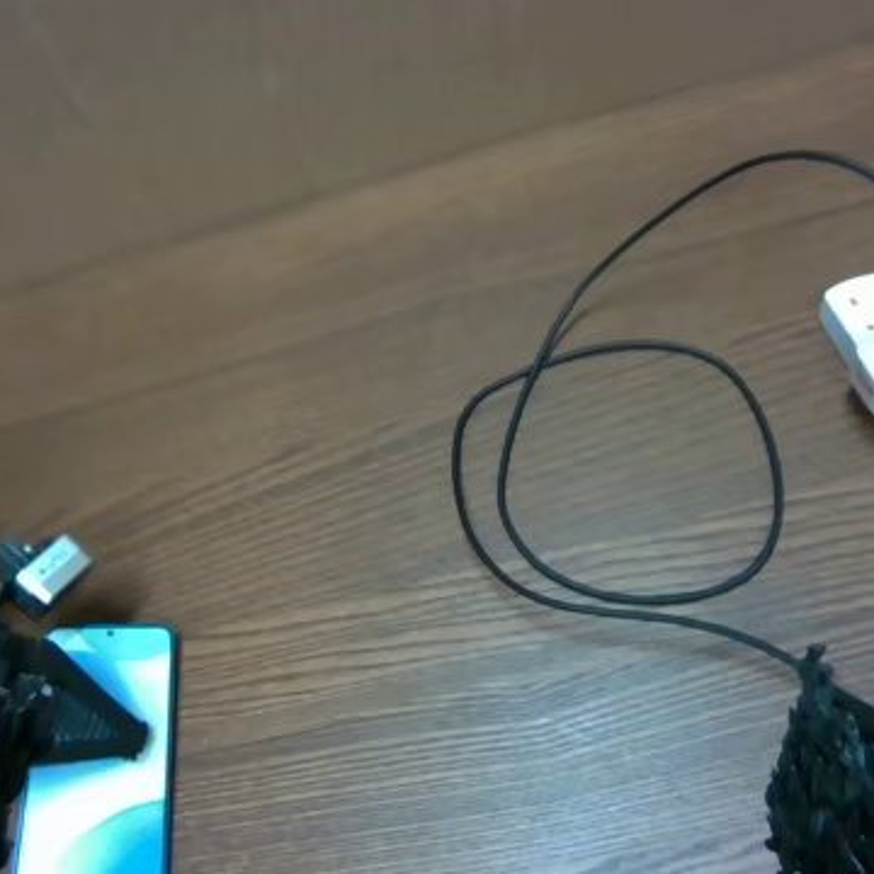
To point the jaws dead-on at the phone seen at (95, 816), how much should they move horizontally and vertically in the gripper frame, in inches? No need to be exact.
7 in to the left / 12 in down.
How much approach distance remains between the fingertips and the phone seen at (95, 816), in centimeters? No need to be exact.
Approx. 24 cm.
